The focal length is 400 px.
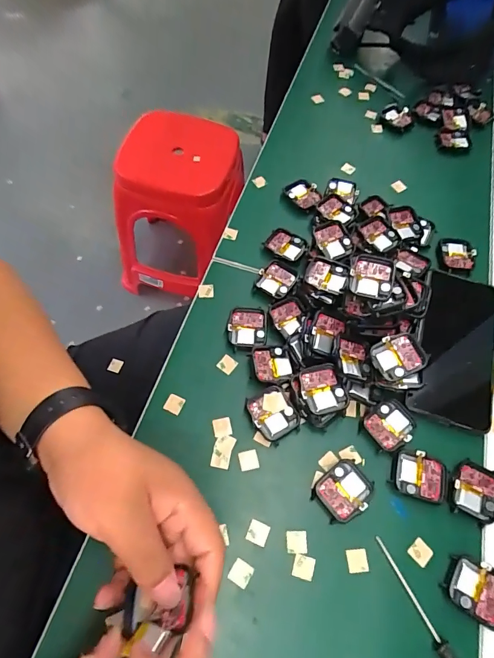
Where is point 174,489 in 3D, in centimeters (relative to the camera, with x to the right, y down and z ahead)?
(-4.6, 10.4, 25.6)

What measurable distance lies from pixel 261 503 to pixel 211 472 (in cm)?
4.8

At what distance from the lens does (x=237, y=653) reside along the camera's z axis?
0.279 metres

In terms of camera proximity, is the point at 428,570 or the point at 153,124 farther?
the point at 153,124

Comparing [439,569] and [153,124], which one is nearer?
[439,569]

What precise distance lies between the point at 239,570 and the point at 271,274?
0.889 ft

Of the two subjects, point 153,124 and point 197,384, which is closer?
point 197,384

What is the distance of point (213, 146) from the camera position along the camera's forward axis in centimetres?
105.5

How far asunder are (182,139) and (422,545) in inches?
42.09

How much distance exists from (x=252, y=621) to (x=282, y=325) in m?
0.240

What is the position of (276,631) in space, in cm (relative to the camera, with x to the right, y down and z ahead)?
(2.1, 21.7, 28.5)

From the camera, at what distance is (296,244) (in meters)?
0.441

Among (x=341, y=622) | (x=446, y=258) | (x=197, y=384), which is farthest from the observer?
(x=446, y=258)

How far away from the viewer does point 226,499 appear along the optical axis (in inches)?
12.78

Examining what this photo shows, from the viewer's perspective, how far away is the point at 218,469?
1.101 ft

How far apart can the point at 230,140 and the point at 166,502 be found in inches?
38.21

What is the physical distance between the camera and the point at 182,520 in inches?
9.97

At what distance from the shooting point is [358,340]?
369 mm

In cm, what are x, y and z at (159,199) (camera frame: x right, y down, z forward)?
(-20.0, -29.6, 91.1)

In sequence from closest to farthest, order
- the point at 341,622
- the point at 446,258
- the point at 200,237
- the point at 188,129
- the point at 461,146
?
the point at 341,622
the point at 446,258
the point at 461,146
the point at 200,237
the point at 188,129

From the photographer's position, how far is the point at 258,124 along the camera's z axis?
5.288 ft

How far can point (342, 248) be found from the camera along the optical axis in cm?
42.4

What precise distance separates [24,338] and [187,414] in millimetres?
152
